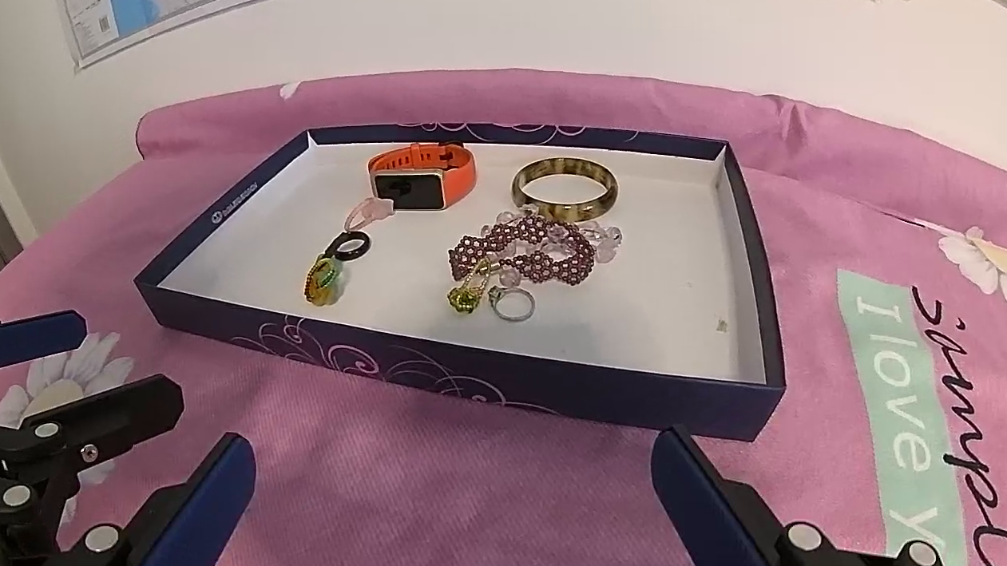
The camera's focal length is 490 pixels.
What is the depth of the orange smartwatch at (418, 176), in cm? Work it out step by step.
Actual size ≈ 6.2 cm
Endpoints: (371, 177), (475, 175)
Size in the image = sqrt((475 - 371)^2 + (177 - 175)^2) = 104 px
Depth = focal length * actual size / size in the image = 490 * 6.2 / 104 = 29.2 cm
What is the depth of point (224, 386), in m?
0.204
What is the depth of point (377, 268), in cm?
25.1
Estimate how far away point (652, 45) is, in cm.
30.5
